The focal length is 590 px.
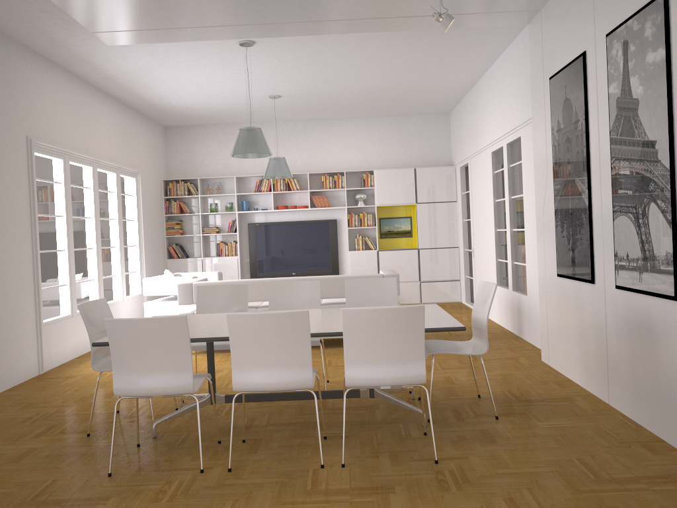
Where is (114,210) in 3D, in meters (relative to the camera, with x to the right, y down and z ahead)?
(-3.27, -0.46, 8.55)

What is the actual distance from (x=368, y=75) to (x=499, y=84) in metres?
1.76

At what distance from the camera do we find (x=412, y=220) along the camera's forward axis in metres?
11.0

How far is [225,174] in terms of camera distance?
11.1 metres

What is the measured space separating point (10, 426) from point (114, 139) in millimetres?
5063

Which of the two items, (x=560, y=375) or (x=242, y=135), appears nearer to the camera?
(x=560, y=375)

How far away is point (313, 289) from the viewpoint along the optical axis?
537 cm

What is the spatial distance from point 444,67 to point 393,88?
117 cm

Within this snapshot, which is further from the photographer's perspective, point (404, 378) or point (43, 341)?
point (43, 341)

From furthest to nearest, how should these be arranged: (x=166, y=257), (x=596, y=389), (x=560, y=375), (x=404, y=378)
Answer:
(x=166, y=257) → (x=560, y=375) → (x=596, y=389) → (x=404, y=378)

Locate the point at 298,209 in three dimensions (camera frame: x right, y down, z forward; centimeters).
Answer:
(-73, -59, 1069)

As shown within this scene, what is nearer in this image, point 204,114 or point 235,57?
point 235,57

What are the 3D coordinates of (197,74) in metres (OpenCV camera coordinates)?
(-1.84, -2.18, 7.63)

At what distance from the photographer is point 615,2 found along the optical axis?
13.0 feet

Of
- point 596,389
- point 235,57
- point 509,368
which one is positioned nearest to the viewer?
point 596,389

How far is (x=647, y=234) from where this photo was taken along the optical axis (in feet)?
11.9

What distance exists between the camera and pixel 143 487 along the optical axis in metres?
3.23

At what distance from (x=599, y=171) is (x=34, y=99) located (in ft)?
18.7

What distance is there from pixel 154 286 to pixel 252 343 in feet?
17.6

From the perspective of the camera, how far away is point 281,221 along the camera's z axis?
11.0 meters

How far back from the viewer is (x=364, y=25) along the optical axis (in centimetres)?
560

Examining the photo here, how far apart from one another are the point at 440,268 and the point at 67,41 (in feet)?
23.0

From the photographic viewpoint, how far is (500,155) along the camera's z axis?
7.77m
